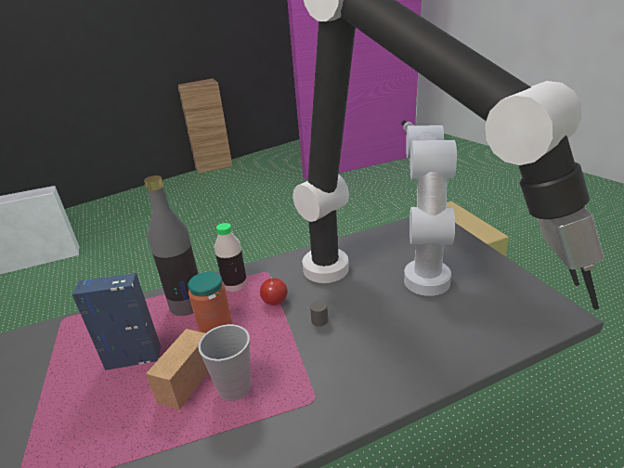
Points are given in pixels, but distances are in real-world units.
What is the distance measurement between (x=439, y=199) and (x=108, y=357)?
70.0cm

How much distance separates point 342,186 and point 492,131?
45.0cm

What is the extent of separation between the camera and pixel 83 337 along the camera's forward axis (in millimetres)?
943

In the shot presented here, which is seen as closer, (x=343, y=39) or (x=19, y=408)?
(x=343, y=39)

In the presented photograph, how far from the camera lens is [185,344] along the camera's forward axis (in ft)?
2.614

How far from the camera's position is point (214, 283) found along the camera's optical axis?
0.857m

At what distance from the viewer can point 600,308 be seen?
1784 millimetres

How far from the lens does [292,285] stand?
3.414 ft

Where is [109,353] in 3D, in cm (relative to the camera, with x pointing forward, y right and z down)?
(84.0, -36.7, 21.7)

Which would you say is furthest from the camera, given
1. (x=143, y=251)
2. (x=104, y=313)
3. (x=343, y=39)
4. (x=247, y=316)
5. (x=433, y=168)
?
(x=143, y=251)

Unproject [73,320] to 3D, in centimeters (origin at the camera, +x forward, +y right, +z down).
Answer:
(99.2, -50.6, 18.5)

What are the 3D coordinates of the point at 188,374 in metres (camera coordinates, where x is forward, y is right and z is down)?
(0.774, -0.209, 0.238)

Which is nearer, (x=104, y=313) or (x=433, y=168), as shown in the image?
(x=104, y=313)

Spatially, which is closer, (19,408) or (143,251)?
(19,408)

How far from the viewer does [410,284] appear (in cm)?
97.6

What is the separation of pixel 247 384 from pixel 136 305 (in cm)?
23.5

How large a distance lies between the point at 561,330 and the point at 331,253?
500 mm

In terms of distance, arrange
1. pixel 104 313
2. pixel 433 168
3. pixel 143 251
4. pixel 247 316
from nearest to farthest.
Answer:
1. pixel 104 313
2. pixel 433 168
3. pixel 247 316
4. pixel 143 251

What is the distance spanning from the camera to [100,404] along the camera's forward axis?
79.3cm

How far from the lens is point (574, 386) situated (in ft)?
4.828

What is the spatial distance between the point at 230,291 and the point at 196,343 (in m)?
0.249

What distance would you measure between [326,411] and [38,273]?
211.0 cm

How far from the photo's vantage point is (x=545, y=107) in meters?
0.487
